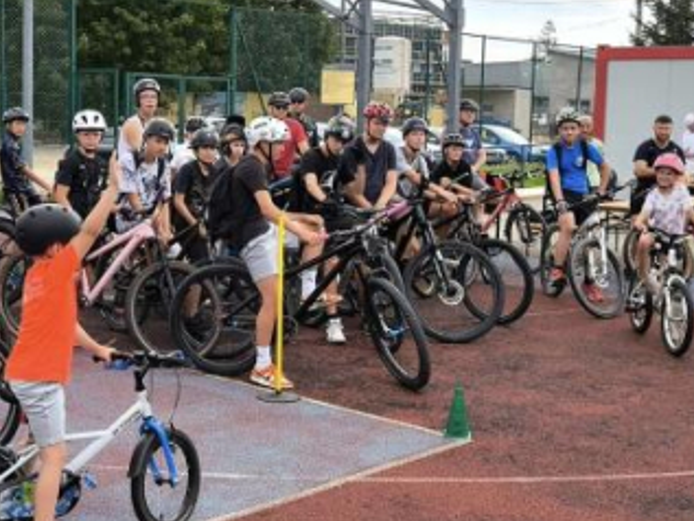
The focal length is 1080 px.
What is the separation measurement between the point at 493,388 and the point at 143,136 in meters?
3.16

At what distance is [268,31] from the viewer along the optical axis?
69.8 feet

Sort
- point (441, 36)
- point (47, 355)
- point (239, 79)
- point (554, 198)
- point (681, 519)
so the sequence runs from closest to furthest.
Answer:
point (47, 355) → point (681, 519) → point (554, 198) → point (239, 79) → point (441, 36)

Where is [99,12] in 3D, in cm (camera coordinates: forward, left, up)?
(2711, 634, 637)

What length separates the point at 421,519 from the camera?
483 centimetres

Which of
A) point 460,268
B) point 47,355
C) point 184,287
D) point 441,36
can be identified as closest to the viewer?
point 47,355

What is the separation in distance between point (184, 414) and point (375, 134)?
403 centimetres

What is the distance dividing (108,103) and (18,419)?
1693 cm

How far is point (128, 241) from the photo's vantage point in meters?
7.78

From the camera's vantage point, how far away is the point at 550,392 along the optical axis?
710 centimetres

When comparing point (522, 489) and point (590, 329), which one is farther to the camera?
point (590, 329)

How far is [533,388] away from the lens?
7.18 meters

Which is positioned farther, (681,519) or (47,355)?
(681,519)

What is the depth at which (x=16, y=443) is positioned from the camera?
535 cm

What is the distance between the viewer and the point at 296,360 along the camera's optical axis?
7.59m

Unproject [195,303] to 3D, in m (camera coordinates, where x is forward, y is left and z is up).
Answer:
(7.27, 1.02, -0.28)

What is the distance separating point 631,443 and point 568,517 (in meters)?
1.30

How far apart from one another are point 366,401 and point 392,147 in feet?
11.3

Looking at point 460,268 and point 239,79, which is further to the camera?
point 239,79

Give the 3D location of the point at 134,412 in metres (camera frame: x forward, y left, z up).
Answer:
(4.30, 0.84, -0.60)

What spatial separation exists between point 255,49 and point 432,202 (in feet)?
40.0

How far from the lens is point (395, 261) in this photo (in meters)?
8.42

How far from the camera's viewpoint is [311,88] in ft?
74.8
